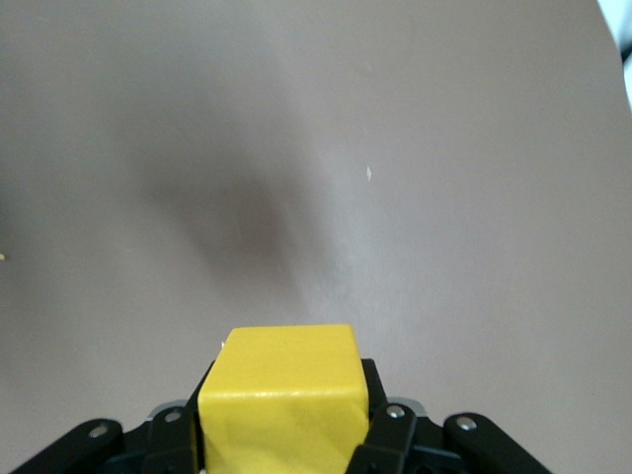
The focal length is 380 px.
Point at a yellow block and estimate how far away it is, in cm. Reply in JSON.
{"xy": [283, 397], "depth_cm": 11.0}
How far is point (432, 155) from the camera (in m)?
0.287
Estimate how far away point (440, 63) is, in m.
0.281
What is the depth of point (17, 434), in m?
0.286
